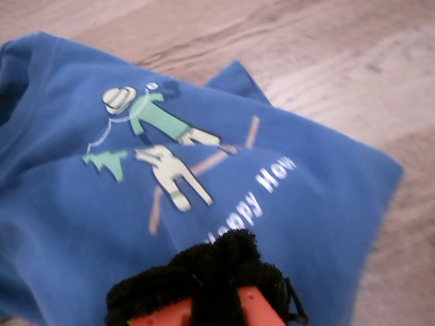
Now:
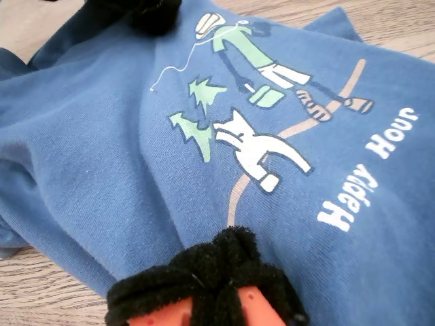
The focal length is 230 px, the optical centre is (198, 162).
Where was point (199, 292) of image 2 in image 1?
on the gripper
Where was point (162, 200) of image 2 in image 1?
hidden
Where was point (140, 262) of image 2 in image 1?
out of view
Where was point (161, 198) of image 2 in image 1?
hidden
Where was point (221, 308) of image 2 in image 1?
on the gripper
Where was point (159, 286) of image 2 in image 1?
on the gripper
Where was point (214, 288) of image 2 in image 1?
on the gripper
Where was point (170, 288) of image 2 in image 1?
on the gripper
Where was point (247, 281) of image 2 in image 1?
on the gripper
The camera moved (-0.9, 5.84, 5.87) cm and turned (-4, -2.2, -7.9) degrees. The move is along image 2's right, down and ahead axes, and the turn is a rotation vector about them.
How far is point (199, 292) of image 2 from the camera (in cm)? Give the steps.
In image 1: it moves with the camera, so can't triangulate
Depth by eye ≈ 8.1 cm
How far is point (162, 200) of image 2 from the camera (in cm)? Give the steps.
In image 1: hidden, so can't triangulate
Depth by eye ≈ 14.3 cm
